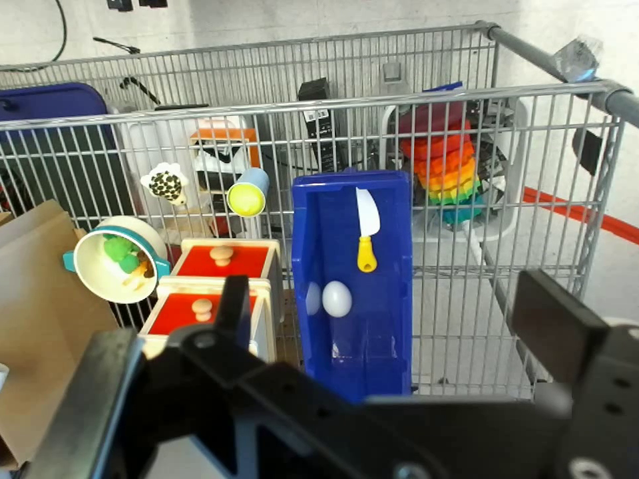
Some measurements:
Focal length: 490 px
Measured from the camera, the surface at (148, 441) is 10.9 centimeters away.
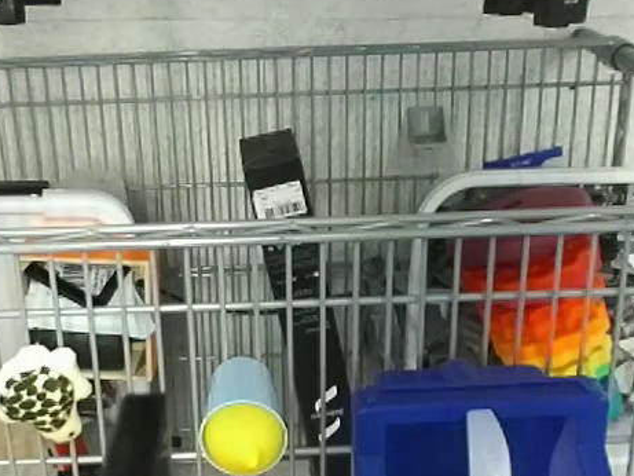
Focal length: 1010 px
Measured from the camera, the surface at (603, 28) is 127.4 centimeters away.
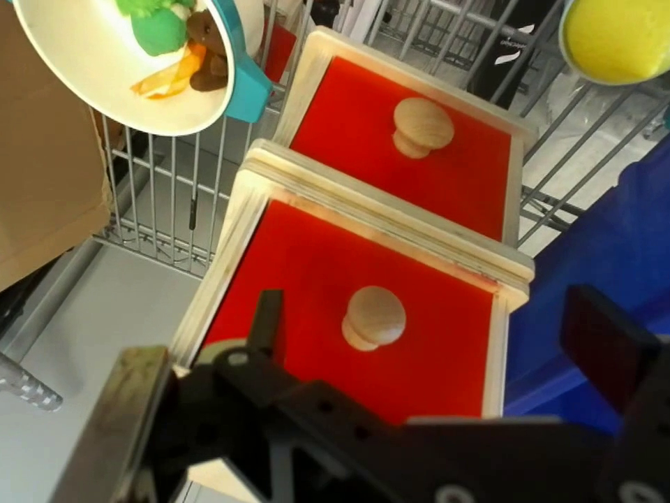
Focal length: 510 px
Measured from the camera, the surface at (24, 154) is 37.5 centimeters away.
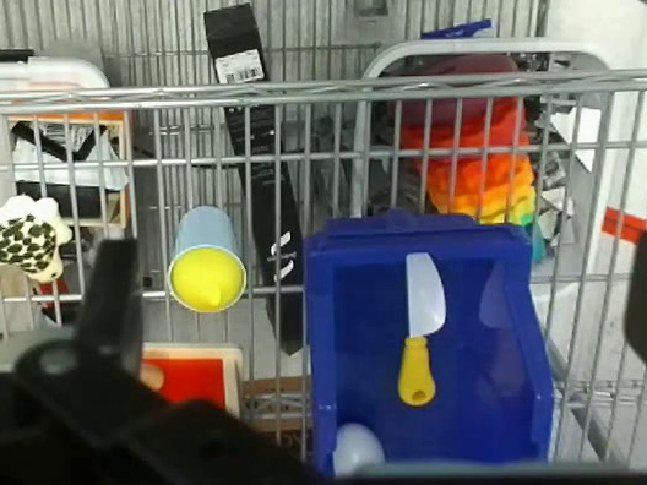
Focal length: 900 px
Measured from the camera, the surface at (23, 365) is 11.2 centimeters away.
